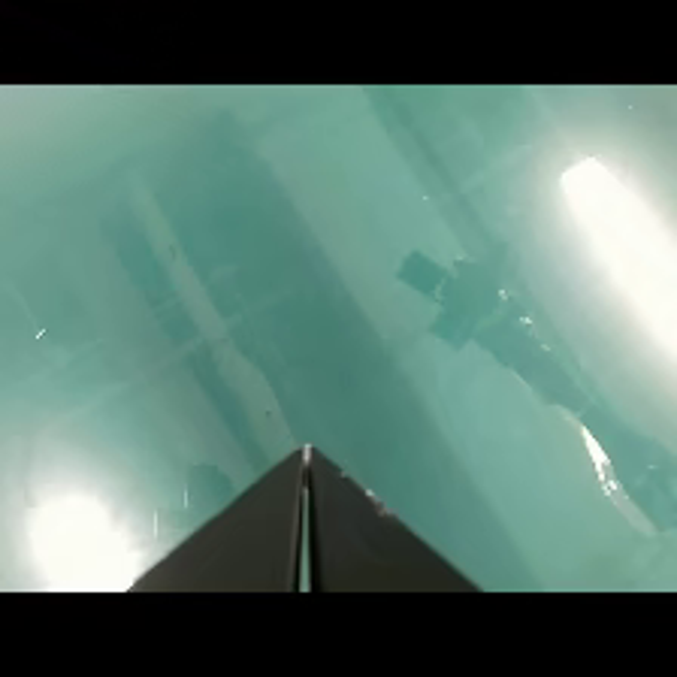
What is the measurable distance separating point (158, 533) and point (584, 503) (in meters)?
0.280

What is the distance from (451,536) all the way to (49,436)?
0.265 meters

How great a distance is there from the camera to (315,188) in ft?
1.696

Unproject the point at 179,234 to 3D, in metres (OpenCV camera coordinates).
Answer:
(-0.094, -0.080, 0.503)

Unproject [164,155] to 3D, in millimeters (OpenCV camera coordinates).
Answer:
(-107, -138, 513)

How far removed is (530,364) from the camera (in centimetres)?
50.6

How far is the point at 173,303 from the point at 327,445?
14.0 cm

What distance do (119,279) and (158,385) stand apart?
7.8cm

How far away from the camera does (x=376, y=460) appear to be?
477 millimetres

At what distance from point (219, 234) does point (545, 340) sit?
24.0 centimetres

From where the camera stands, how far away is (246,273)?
497 millimetres

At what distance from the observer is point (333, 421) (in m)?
0.480

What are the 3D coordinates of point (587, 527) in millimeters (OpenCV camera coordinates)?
(181, 118, 482)

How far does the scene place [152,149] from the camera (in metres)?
0.513

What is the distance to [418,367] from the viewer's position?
49.5 cm

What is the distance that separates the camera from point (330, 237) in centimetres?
51.0

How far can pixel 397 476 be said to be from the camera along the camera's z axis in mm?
476

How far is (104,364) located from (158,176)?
138 millimetres
